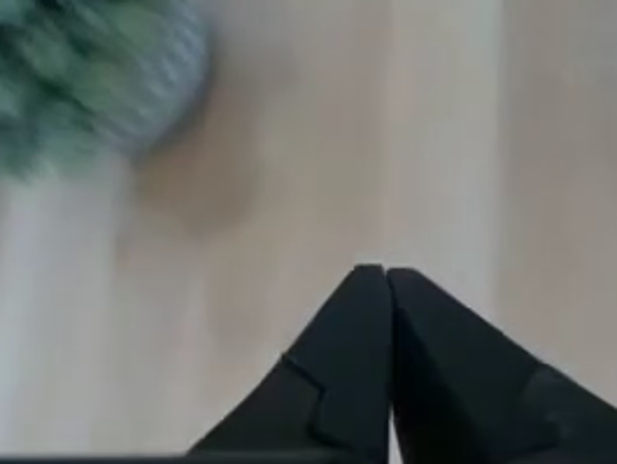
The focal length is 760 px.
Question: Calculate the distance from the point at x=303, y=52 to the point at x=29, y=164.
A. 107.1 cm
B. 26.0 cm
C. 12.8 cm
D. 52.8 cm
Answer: C.

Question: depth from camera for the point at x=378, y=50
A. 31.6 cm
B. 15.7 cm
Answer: A.

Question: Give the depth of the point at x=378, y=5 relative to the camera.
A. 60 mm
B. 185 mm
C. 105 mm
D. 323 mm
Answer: D.

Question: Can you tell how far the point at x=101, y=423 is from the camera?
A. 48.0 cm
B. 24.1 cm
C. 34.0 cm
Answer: C.

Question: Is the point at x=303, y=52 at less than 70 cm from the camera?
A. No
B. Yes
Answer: B.

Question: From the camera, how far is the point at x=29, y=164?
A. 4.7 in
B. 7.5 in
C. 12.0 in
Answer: C.

